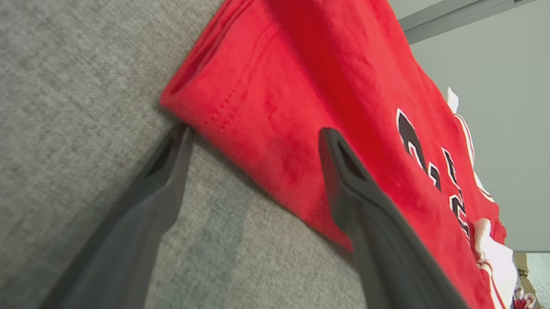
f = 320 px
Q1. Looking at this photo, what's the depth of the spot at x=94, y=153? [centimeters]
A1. around 7.3 centimeters

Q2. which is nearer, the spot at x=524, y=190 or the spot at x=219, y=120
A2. the spot at x=219, y=120

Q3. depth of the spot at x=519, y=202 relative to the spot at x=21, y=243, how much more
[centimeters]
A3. around 84.9 centimeters

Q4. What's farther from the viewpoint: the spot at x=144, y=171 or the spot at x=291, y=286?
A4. the spot at x=291, y=286

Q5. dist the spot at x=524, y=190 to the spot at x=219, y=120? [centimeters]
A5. around 101.7 centimeters

